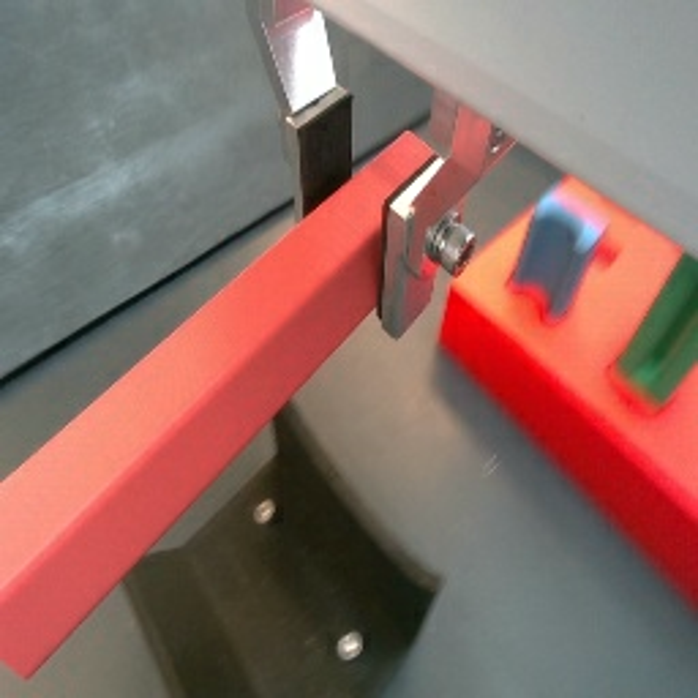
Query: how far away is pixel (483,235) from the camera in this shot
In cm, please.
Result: approximately 41 cm
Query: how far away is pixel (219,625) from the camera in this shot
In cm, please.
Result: approximately 23 cm
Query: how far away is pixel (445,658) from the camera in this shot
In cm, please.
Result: approximately 23 cm
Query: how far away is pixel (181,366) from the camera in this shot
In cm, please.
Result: approximately 12 cm
